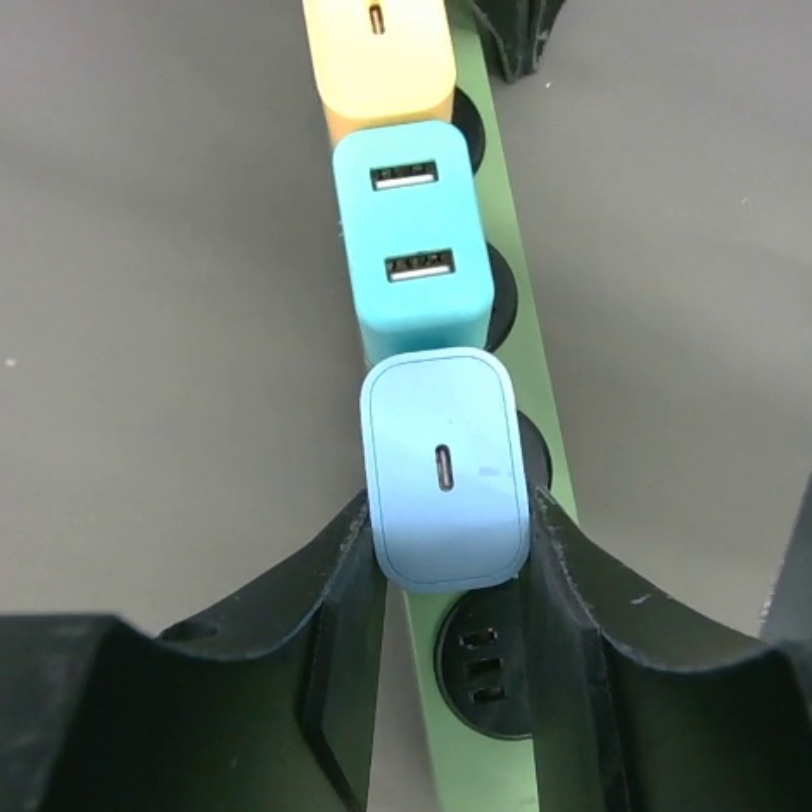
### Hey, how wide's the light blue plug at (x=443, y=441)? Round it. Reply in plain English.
About 3 cm, judging by the image.

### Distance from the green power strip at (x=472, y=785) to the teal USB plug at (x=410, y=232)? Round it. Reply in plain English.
13 cm

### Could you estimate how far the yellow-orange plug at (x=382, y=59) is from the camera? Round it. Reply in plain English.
It's 13 cm away.

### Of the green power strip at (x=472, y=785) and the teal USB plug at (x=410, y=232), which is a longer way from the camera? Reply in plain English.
That's the green power strip.

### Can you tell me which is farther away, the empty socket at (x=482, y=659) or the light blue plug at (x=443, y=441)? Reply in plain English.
the empty socket

